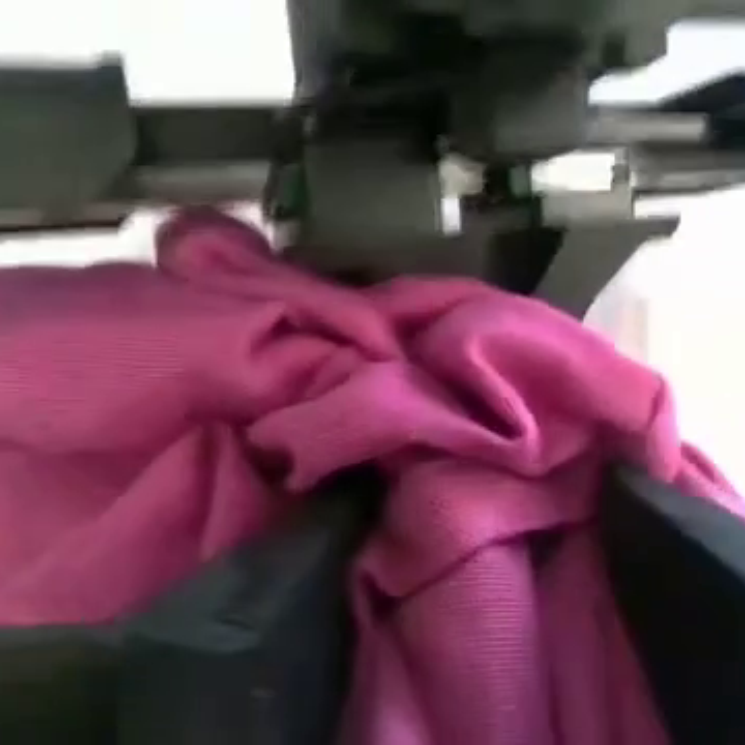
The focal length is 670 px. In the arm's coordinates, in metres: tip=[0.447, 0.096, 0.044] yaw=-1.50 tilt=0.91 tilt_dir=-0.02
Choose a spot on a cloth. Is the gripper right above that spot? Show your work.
Cloth: at (40, 427)
Spot straight below the gripper: (491, 487)
Gap right in the picture ≈ -0.068 m
Gap up in the picture ≈ 0.003 m
Picture right, in the arm's axes = (cos(yaw), sin(yaw)) = (cos(-1.50), sin(-1.50)) = (0.071, -0.997)
Picture up, in the arm's axes = (-sin(yaw), cos(yaw)) = (0.997, 0.071)
Move = gap right × picture right + gap up × picture up = -0.068 × (0.071, -0.997) + 0.003 × (0.997, 0.071) = (-0.002, 0.068) m
Target = tip + move = (0.447, 0.096) + (-0.002, 0.068) = (0.445, 0.164) m
Distance to move = √((-0.002)² + 0.068²) = 0.068 m
Lined up (within 0.02 m)? 0.068 ≥ 0.02, so no
